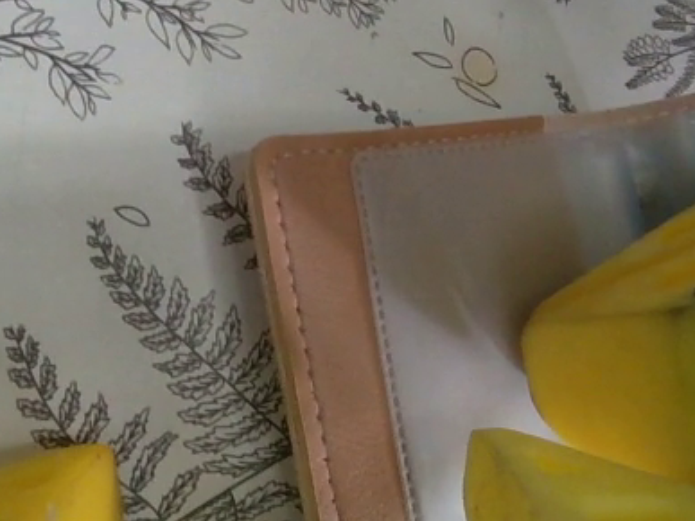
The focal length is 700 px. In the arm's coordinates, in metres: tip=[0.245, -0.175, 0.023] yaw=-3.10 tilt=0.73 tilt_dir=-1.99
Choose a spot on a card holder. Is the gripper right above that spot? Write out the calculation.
Card holder: pixel (325, 320)
Spot straight below the gripper: (264, 458)
Offset right in the picture ≈ 0.008 m
Offset up in the picture ≈ 0.020 m
Picture right, in the arm's axes = (cos(yaw), sin(yaw)) = (cos(-3.10), sin(-3.10)) = (-0.999, -0.042)
Picture up, in the arm's axes = (-sin(yaw), cos(yaw)) = (0.042, -0.999)
Move = offset right · picture right + offset up · picture up = 0.008 · (-0.999, -0.042) + 0.020 · (0.042, -0.999) = (-0.007, -0.020) m
Target = tip + move = (0.245, -0.175) + (-0.007, -0.020) = (0.238, -0.195) m
Length of the move = √((-0.007)² + (-0.020)²) = 0.021 m
Lined up (within 0.02 m)? 0.021 ≥ 0.02, so no
